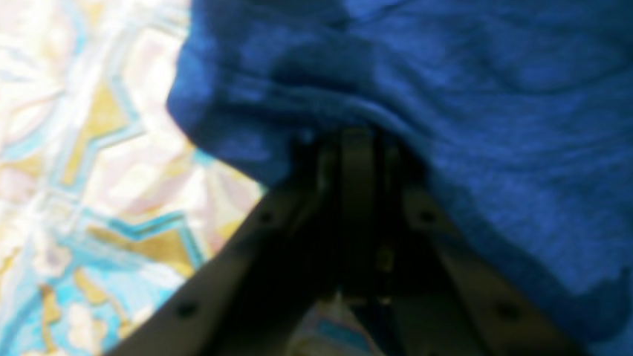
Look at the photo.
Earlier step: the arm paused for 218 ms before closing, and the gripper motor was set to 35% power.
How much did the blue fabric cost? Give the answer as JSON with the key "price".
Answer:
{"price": "can't tell from the photo"}
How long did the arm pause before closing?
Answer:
The arm paused for 218 ms before closing.
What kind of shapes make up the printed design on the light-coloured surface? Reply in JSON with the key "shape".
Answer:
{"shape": "geometric, with angular outlined pieces"}
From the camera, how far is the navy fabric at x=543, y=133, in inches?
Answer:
Approx. 5.1 inches
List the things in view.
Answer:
Blue fabric, a patterned surface, dark gripper
